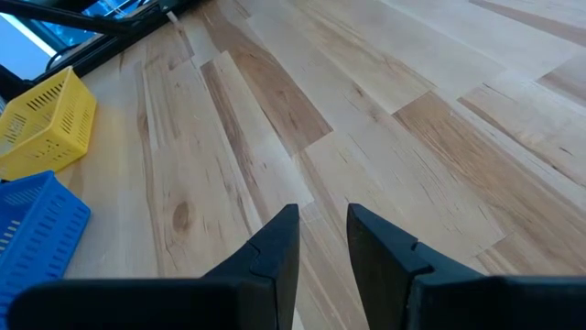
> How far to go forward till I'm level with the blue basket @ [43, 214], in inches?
About 5.2 in
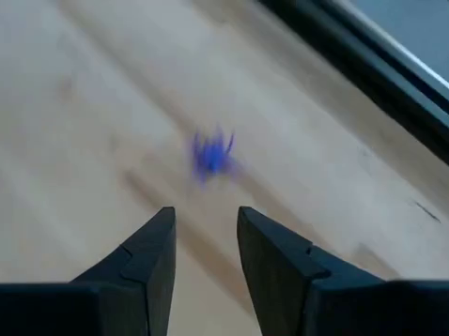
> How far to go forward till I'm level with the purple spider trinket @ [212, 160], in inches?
About 2.7 in
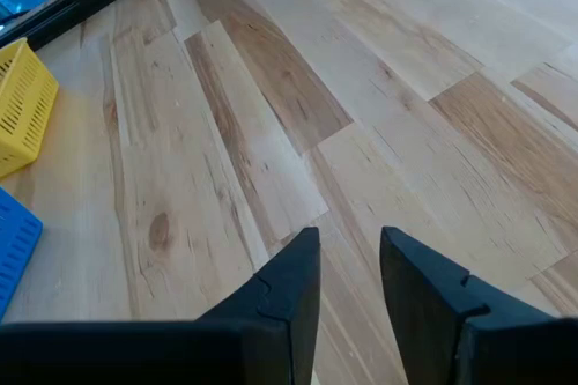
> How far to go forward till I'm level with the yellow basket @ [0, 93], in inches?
About 10.3 in
